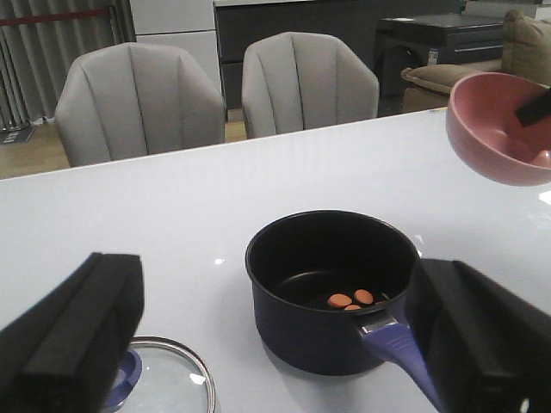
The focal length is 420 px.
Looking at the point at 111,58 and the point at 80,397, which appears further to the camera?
the point at 111,58

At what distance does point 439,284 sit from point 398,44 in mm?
2400

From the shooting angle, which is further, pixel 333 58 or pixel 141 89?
pixel 333 58

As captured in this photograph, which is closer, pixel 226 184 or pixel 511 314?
pixel 511 314

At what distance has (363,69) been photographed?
4.637ft

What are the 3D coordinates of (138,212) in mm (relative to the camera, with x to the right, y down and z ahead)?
(-226, 40, 692)

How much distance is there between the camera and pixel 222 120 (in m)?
1.320

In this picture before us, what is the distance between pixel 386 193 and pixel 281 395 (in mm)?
422

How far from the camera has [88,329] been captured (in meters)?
0.077

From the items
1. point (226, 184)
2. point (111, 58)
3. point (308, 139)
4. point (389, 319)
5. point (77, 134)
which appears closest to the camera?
point (389, 319)

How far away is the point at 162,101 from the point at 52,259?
84.7 centimetres

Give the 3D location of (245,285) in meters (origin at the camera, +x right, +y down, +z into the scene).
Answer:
(-0.037, 0.119, 0.514)

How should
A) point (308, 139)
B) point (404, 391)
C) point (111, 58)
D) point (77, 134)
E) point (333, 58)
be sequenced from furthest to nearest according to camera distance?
point (333, 58)
point (111, 58)
point (77, 134)
point (308, 139)
point (404, 391)

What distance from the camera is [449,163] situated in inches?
31.85

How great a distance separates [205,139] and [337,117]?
1.543 feet

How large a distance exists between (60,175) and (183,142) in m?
0.570

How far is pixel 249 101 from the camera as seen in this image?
130.5 centimetres

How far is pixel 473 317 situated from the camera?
8.2cm

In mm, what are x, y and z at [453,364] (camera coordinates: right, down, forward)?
(34, 34, 81)

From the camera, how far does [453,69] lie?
1.800 meters

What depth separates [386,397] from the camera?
371mm

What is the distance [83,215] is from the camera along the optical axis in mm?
689

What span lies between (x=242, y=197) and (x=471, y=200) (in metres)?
0.373
